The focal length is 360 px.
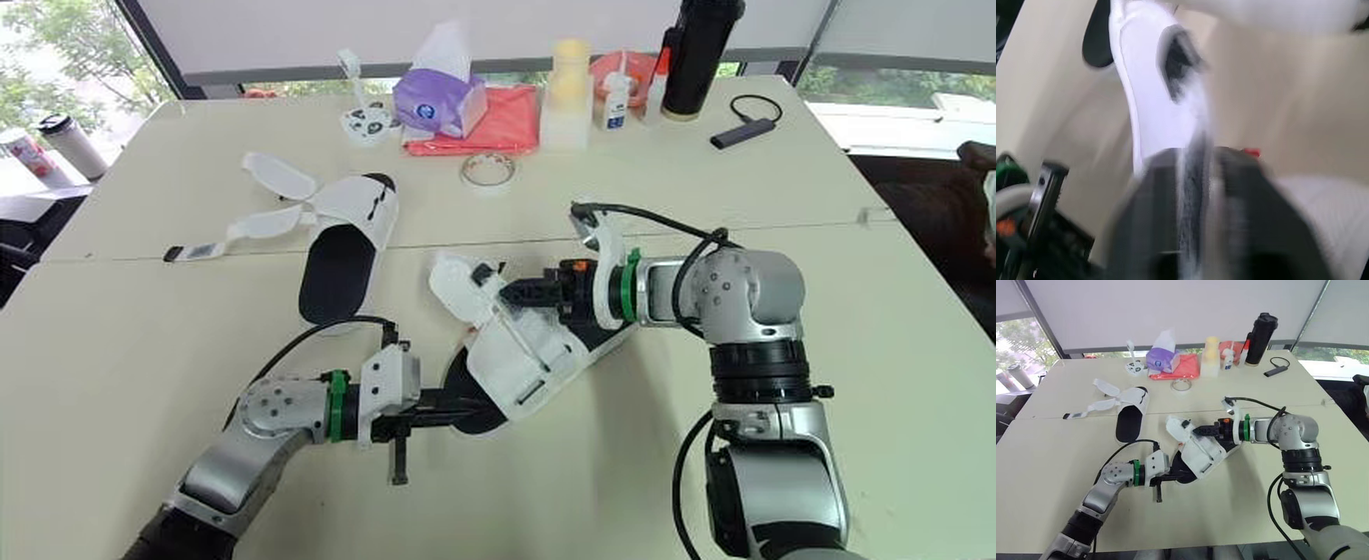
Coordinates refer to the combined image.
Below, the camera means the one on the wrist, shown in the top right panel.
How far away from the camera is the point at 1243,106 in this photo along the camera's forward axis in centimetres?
19.8

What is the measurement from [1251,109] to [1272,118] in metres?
0.015

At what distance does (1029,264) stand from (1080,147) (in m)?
0.146

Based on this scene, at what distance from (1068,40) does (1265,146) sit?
0.324 metres

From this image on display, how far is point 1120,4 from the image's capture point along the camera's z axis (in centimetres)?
13.7

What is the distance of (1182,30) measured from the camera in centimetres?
10.6

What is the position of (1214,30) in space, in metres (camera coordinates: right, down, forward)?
(0.021, -0.073, 0.236)

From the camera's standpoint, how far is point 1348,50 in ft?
0.536

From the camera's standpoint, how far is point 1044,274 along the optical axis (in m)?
0.187

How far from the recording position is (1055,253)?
19.4 centimetres

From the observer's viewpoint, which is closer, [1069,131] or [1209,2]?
[1209,2]

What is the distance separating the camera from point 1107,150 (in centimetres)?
28.7

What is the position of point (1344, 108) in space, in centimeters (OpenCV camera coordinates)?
(7.1, -1.4, 15.7)

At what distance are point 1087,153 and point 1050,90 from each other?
0.146 metres

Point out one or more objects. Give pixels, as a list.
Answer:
- white strap (1194, 161)

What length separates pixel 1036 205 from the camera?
0.188 metres

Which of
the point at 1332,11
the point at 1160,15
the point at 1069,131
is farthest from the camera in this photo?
the point at 1069,131

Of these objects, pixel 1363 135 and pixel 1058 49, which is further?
pixel 1058 49
